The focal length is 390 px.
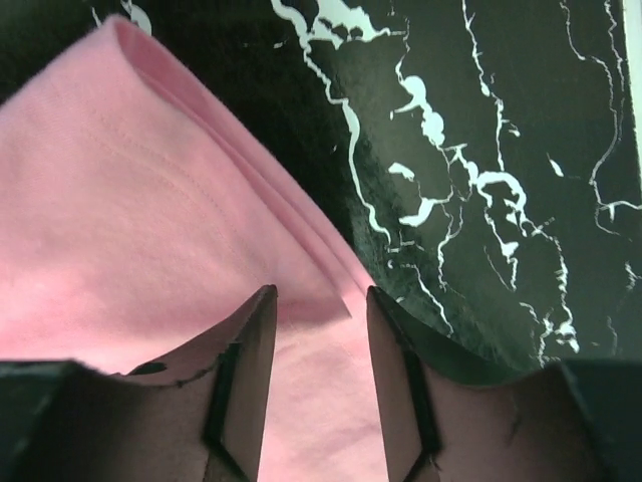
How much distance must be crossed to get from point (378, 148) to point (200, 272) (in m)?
0.082

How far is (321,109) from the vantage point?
0.449 feet

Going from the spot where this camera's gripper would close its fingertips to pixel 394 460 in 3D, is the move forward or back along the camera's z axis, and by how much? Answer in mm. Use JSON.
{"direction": "back", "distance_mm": 50}

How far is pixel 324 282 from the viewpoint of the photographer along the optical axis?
0.160 m

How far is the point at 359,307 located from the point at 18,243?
127 mm

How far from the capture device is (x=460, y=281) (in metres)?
0.182

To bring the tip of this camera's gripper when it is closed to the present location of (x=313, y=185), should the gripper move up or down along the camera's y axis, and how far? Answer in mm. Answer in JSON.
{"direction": "up", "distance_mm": 42}

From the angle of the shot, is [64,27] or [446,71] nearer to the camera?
[64,27]

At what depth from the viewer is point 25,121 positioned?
11.1 centimetres

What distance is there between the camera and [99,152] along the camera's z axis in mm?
119

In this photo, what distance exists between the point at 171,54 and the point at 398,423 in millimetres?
120

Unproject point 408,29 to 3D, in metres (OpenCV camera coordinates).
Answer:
(0.028, -0.072, 0.131)

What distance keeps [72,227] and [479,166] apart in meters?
0.152

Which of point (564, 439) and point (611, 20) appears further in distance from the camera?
point (611, 20)

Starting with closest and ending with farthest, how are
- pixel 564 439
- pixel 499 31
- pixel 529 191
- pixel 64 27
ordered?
pixel 564 439 → pixel 64 27 → pixel 499 31 → pixel 529 191

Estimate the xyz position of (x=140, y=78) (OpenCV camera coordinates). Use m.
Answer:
(-0.052, -0.047, 0.111)

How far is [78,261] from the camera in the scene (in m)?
0.136

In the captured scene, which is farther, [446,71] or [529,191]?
[529,191]

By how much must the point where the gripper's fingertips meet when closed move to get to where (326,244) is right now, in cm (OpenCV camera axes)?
(0.2, -2.0, 0.6)

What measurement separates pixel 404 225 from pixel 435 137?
0.037 meters

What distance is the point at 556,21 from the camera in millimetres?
139

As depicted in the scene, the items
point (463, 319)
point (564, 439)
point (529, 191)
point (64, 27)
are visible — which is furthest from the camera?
point (463, 319)

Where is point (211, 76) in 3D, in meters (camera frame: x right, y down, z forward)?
(-0.037, -0.054, 0.126)

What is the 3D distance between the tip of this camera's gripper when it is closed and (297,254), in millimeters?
18

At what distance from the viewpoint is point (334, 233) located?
0.506ft

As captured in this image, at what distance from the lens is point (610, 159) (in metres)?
0.168

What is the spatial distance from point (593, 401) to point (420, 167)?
12.9 cm
